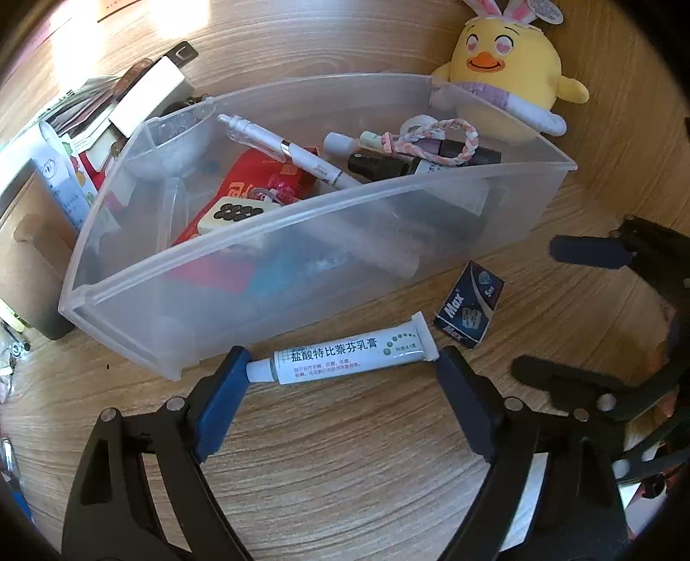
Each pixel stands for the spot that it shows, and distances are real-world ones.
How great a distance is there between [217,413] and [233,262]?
0.167 ft

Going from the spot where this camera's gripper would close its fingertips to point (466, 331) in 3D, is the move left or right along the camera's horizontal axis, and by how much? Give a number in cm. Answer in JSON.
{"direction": "right", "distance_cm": 6.0}

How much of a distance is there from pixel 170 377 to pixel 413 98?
281mm

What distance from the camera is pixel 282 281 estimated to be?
0.089 m

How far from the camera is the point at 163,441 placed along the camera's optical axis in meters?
0.050

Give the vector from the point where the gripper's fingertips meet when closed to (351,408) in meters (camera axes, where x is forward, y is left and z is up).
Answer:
(-0.025, -0.003, -0.022)

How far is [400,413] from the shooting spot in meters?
0.105

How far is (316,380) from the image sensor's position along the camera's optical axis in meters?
0.108

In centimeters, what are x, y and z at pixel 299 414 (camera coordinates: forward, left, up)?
(10.4, 2.0, -5.9)

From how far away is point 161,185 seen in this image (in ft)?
0.512

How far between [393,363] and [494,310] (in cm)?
7.1

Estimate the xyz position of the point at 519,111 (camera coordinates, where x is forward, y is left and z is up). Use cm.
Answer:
(17.8, -17.0, 16.3)

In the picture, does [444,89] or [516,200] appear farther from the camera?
[444,89]

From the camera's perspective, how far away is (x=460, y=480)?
0.084 meters

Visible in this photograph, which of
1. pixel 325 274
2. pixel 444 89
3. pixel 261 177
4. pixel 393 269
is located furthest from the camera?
pixel 444 89

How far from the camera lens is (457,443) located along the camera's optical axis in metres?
0.095

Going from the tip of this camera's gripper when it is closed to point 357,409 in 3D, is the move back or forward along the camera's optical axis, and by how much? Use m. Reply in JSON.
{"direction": "back", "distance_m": 0.025}

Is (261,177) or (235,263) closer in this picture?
(235,263)

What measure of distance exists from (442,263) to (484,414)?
0.293ft

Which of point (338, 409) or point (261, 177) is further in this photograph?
point (261, 177)

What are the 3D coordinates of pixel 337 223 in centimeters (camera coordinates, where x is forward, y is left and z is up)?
(7.5, 0.2, 1.6)

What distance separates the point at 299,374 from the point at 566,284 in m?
0.188

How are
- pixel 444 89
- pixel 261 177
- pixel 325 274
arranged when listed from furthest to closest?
1. pixel 444 89
2. pixel 261 177
3. pixel 325 274

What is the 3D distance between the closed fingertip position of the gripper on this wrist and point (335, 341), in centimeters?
2.1

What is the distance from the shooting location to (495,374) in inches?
4.42

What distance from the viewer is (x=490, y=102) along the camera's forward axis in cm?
19.0

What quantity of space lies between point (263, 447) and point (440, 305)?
113 mm
